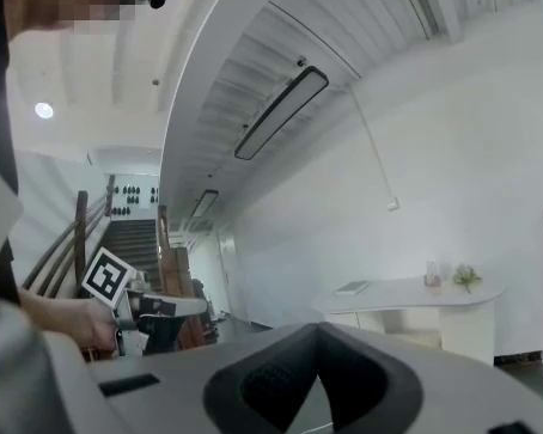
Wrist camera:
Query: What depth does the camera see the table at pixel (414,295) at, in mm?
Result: 697 mm
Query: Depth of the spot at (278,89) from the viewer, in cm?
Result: 161.7 cm
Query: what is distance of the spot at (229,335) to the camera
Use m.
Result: 3.178 m
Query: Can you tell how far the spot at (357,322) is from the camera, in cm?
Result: 86.4 cm
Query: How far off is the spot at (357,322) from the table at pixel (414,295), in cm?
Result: 36.9 cm
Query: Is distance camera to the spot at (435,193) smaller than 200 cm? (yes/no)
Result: yes
